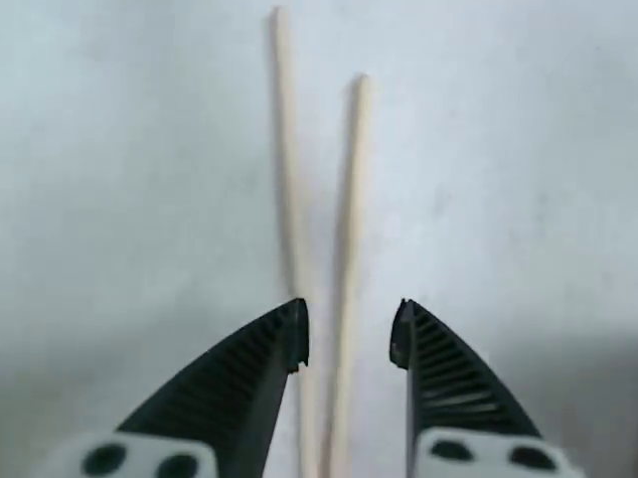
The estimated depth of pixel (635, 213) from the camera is 0.19 m.
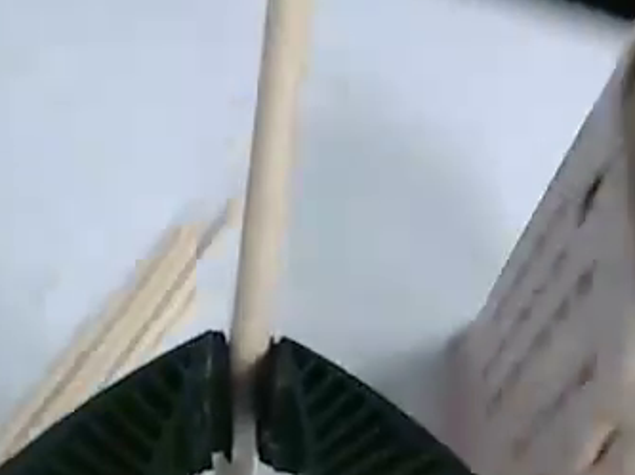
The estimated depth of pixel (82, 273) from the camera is 0.34 m.
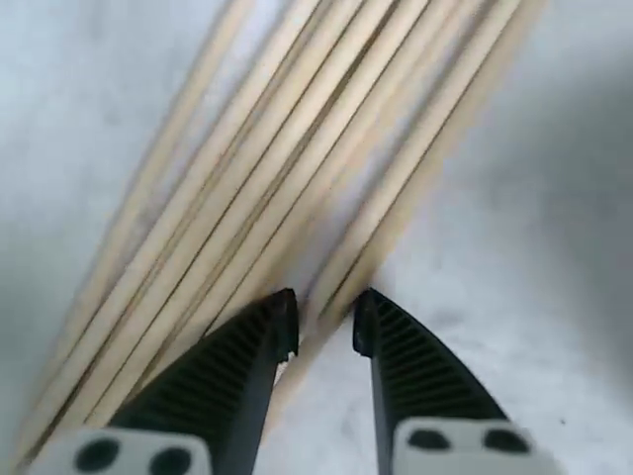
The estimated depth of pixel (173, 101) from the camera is 0.13 m.
